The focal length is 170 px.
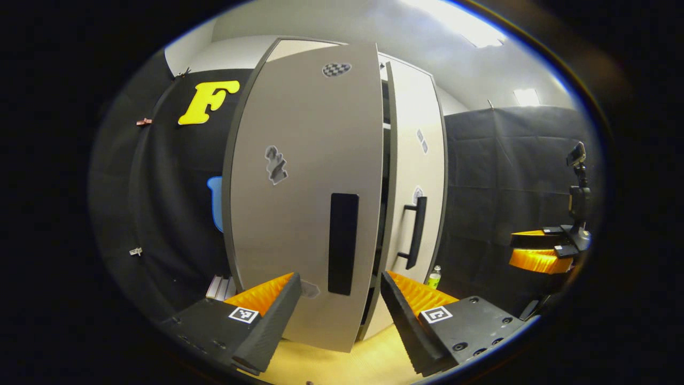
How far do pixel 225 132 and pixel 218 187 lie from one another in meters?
0.31

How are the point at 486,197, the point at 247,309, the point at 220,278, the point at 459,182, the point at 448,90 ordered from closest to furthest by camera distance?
1. the point at 247,309
2. the point at 220,278
3. the point at 486,197
4. the point at 459,182
5. the point at 448,90

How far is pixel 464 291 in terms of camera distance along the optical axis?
0.73 meters

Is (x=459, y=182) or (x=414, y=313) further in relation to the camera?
(x=459, y=182)

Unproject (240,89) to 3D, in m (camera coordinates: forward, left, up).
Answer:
(0.638, 0.552, 0.648)

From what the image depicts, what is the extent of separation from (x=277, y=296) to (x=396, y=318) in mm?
85

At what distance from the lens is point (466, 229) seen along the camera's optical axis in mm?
871

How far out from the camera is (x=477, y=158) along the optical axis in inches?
32.94

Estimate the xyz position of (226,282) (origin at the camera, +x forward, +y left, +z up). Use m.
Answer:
(0.452, 0.432, -0.373)

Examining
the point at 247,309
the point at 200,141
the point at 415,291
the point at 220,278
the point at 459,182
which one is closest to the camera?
the point at 247,309

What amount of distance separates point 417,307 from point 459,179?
1.17 metres

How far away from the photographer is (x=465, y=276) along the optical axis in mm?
773

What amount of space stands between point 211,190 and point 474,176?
4.875 feet

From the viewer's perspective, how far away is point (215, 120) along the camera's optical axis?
0.60 m

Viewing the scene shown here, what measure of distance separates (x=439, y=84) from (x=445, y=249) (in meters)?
2.51

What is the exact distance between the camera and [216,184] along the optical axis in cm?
63.7

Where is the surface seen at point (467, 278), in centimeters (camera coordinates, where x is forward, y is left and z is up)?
(75.3, -81.1, -62.0)

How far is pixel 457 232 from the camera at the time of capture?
3.022 ft

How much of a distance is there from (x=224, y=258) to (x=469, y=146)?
1656 mm

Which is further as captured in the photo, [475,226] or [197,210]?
[475,226]

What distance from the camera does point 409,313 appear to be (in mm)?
72

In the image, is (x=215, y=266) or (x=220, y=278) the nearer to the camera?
(x=220, y=278)

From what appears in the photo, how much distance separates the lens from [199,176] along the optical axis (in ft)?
1.93
